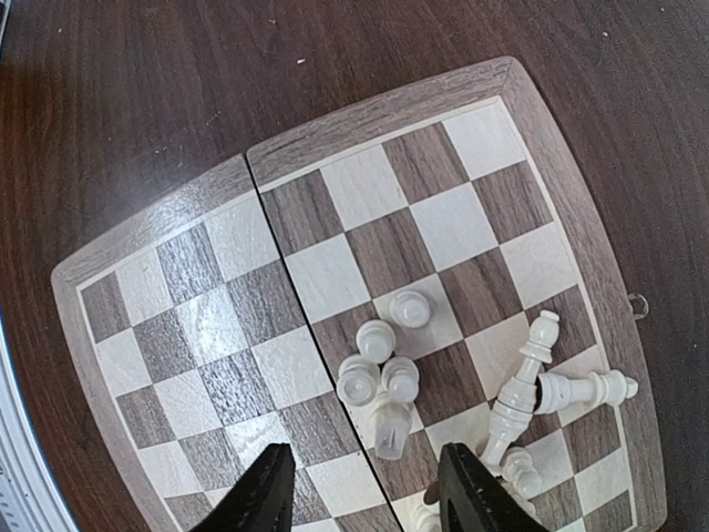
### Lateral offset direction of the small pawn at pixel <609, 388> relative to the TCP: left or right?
right

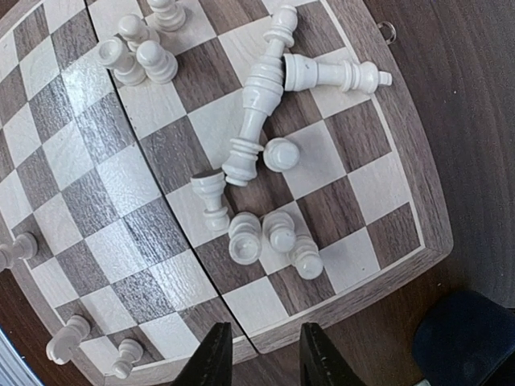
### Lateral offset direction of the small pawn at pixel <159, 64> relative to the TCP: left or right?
left

